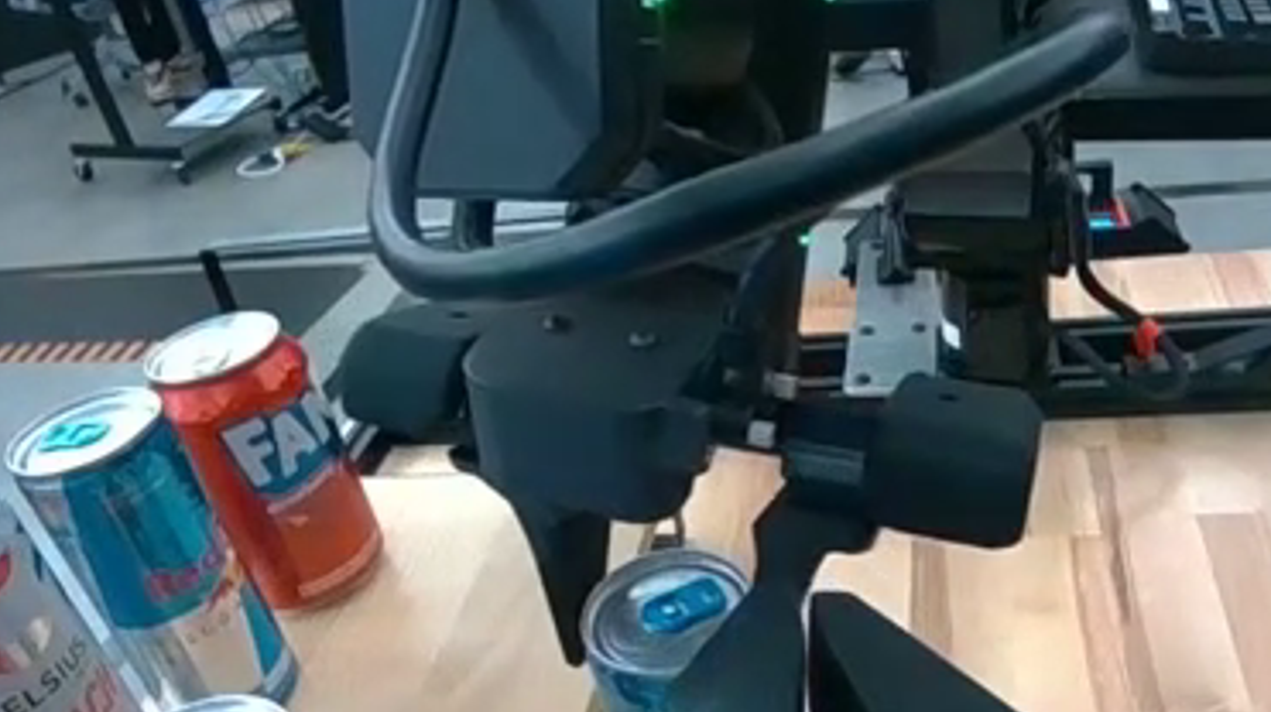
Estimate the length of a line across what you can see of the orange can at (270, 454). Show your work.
Real size ≈ 12.7 cm
Opposite edges: (204, 323), (339, 592)
Size in pixels = √((339 - 204)² + (592 - 323)²) = 301 px
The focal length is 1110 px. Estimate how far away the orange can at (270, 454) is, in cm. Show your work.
Depth = focal length × real size / size in pixels = 1110 × 12.7 / 301 = 46.8 cm
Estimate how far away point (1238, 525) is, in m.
0.506
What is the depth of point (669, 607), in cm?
32.7
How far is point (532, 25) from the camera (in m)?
0.185
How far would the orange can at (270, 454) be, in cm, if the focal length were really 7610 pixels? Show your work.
Depth = focal length × real size / size in pixels = 7610 × 12.7 / 301 = 321.1 cm
